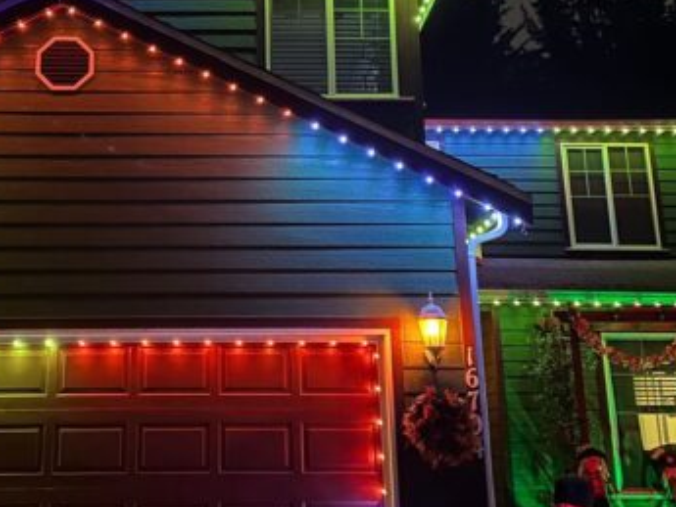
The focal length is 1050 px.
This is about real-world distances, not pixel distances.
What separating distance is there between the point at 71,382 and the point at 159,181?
1873 millimetres

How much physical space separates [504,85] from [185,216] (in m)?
27.7

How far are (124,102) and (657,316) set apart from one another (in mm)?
8403

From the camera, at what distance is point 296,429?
9.13 m

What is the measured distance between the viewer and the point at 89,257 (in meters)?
8.85

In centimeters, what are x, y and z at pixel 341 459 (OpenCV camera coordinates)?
(2, 171, 912)

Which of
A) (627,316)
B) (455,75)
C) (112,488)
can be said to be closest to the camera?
(112,488)

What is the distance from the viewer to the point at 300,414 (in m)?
9.15

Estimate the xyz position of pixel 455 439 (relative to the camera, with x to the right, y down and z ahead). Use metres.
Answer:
(0.93, 1.48, 8.81)

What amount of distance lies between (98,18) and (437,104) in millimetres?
26521

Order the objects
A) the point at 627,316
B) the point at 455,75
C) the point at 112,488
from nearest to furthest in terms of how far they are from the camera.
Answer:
the point at 112,488 → the point at 627,316 → the point at 455,75

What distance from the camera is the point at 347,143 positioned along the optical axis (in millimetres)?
9262

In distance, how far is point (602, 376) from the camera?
14.9 metres

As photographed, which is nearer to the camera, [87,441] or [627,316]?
[87,441]

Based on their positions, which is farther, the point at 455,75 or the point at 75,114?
the point at 455,75

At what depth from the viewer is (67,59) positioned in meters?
9.10

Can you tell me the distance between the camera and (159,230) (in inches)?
353

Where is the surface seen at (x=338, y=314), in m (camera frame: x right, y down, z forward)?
(-0.01, 0.50, 9.04)

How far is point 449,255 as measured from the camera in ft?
30.4

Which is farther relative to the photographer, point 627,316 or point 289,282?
point 627,316

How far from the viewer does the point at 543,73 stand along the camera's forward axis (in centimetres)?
3776

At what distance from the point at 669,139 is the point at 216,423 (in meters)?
10.6

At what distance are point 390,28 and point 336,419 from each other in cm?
490
